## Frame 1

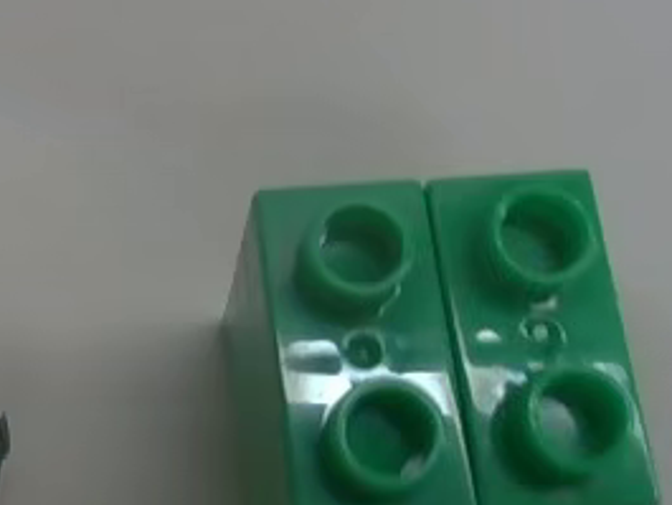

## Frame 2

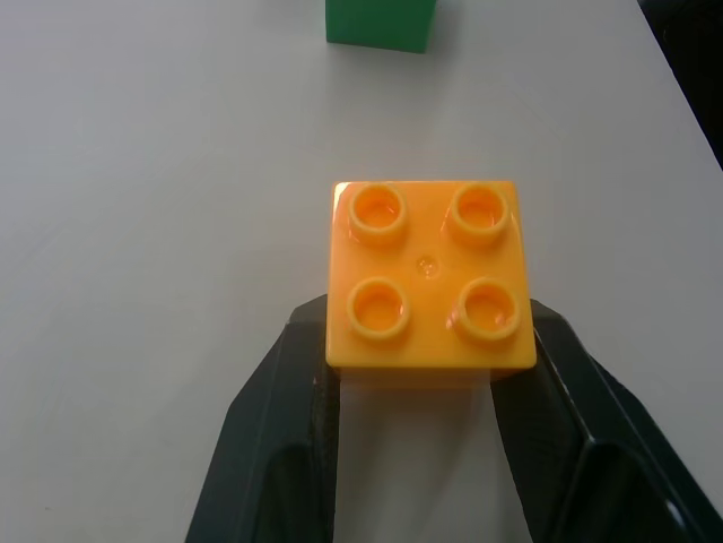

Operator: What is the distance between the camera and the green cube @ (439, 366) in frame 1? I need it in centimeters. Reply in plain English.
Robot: The distance from the camera to the green cube @ (439, 366) in frame 1 is 9.4 centimetres.
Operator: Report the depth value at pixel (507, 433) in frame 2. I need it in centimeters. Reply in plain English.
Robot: The scene depth at pixel (507, 433) in frame 2 is 8.1 centimetres.
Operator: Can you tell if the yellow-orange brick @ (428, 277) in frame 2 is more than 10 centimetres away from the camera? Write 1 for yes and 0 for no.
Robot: 0
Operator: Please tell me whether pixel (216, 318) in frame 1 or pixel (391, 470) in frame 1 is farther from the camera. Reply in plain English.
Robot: Given pixel (216, 318) in frame 1 and pixel (391, 470) in frame 1, the farther one from the lens is pixel (216, 318) in frame 1.
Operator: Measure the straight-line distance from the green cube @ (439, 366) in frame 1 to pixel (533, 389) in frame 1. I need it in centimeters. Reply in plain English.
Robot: The green cube @ (439, 366) in frame 1 and pixel (533, 389) in frame 1 are 0.9 centimetres apart.
